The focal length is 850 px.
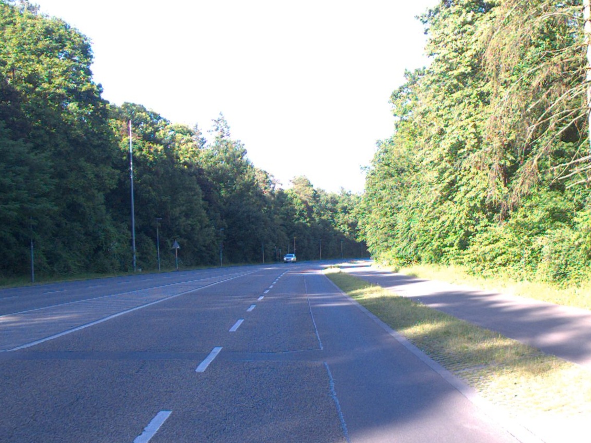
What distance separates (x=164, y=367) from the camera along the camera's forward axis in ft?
38.6

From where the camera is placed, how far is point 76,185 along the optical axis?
5900 cm

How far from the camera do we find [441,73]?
43687mm

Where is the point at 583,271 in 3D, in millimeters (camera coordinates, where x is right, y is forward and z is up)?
(9330, 27089, -1538)

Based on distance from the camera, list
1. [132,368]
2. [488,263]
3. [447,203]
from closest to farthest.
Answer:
[132,368], [488,263], [447,203]

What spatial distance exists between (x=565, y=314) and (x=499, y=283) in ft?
50.2

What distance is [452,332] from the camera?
650 inches

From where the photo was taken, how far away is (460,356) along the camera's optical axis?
13.0m

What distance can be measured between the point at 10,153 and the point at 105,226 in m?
22.7

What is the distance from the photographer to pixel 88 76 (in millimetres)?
62362

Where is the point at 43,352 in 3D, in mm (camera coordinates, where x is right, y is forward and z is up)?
(-4059, 13658, -2003)

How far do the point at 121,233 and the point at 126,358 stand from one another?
67198mm

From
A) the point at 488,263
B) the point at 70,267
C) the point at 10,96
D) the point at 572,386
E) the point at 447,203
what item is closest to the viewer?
the point at 572,386

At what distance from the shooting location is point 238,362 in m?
12.2

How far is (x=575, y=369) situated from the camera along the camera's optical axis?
11012mm

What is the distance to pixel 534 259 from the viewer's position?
3396cm

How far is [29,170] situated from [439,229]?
2324cm

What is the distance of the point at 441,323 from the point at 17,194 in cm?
3357

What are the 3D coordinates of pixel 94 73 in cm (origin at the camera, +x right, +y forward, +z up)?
(-1486, 6326, 1042)

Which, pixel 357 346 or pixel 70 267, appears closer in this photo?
pixel 357 346

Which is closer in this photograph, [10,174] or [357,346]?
[357,346]

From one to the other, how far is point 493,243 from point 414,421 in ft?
104

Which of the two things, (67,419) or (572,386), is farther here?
(572,386)
